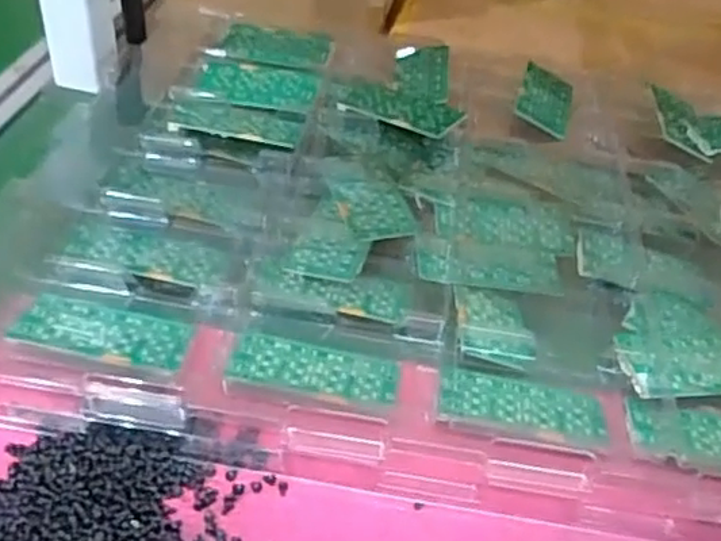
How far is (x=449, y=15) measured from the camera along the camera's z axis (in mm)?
1094

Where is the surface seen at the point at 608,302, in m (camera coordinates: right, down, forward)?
(0.156, 0.020, 0.497)

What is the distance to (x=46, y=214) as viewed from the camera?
0.506 metres

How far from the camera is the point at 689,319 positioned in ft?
1.617

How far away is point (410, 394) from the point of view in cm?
42.9

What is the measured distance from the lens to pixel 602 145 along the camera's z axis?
2.046 feet

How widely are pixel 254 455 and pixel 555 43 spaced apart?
826 millimetres

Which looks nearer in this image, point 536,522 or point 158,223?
point 536,522

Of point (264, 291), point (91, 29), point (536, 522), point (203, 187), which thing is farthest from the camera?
point (91, 29)

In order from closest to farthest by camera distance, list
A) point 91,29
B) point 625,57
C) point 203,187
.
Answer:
1. point 203,187
2. point 91,29
3. point 625,57

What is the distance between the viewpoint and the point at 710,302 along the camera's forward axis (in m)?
0.509

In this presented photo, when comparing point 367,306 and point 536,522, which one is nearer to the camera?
point 536,522

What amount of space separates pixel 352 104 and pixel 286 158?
0.291ft

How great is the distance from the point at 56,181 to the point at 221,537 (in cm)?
27.3

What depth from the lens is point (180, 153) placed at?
57.0 centimetres

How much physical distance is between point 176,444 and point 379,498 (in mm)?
106

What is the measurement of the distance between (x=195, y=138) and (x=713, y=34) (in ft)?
2.913

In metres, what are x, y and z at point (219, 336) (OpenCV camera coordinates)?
(-0.078, 0.037, 0.446)

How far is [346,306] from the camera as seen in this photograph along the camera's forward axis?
47.8cm

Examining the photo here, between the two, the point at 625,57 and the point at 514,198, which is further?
the point at 625,57

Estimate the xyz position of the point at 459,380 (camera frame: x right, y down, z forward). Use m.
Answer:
(0.055, 0.062, 0.442)

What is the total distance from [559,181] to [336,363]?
246mm

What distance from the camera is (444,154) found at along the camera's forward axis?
59.9cm
